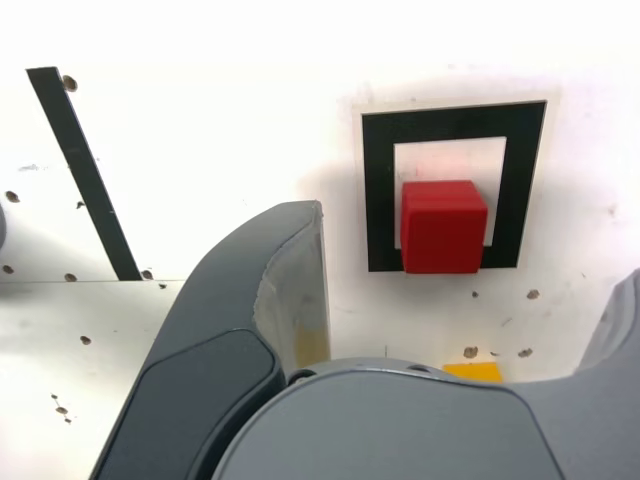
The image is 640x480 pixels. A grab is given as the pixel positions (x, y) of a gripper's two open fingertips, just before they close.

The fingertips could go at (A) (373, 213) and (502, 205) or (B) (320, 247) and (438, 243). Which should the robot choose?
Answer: A

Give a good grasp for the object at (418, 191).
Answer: [[383, 220], [491, 217]]

